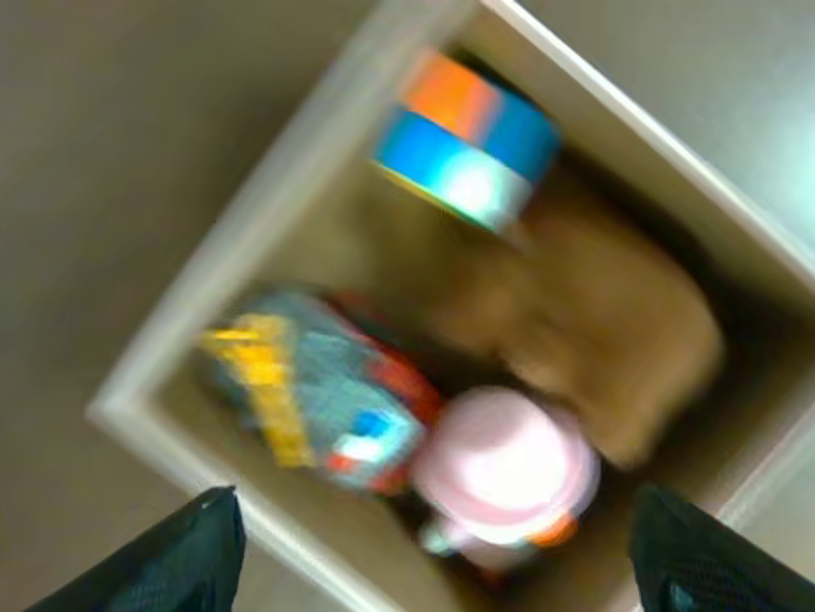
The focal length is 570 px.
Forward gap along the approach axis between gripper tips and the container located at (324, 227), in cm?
About 20.6 cm.
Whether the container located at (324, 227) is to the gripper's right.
No
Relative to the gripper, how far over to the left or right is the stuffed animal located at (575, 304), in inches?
My estimate is 2.0 in to the right.
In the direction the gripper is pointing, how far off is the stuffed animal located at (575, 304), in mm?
122 mm.
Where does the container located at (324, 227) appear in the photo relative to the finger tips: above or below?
The container located at (324, 227) appears above the finger tips in the photo.
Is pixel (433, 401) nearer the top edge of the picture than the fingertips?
Yes.
